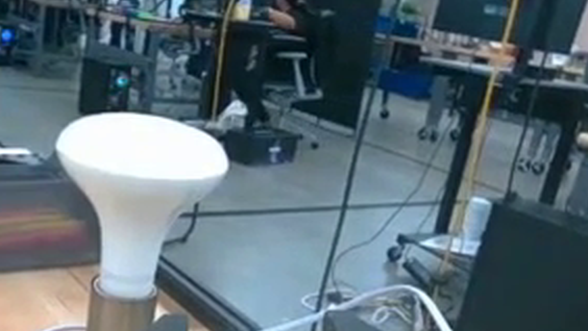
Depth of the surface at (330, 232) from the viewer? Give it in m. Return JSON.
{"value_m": 3.786}
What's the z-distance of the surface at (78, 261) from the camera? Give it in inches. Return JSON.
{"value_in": 22.8}
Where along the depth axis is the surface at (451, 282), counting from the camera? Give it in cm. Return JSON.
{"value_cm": 290.0}
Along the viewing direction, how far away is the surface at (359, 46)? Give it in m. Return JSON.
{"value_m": 4.832}
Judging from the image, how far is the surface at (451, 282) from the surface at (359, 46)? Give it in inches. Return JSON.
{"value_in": 92.0}
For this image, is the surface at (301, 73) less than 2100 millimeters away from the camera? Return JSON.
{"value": false}
